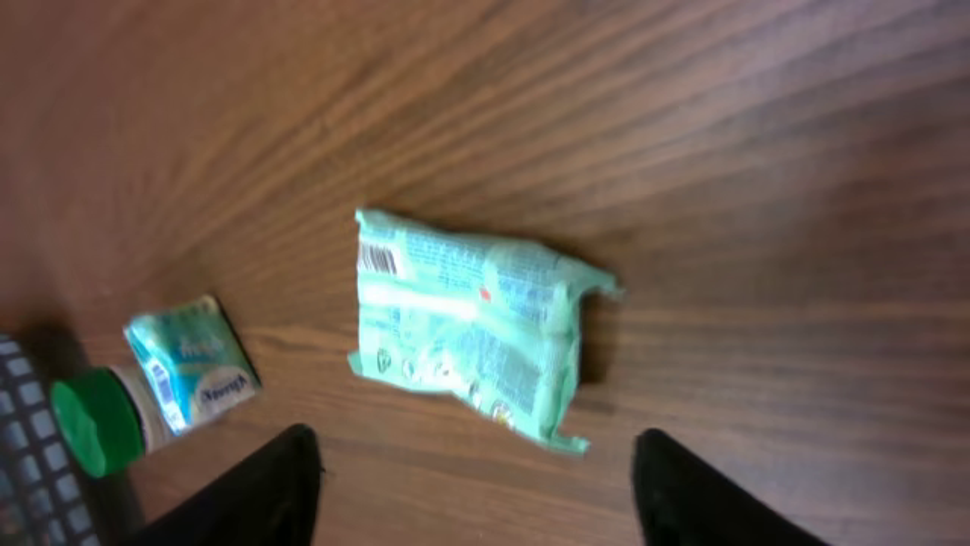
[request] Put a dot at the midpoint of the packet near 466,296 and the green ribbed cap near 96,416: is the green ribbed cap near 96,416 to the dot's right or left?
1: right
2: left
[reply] 2: left
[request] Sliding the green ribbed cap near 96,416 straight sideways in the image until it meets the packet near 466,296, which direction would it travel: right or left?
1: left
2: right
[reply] 2: right
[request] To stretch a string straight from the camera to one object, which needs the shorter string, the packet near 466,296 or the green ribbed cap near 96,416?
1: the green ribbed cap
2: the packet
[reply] 2: the packet
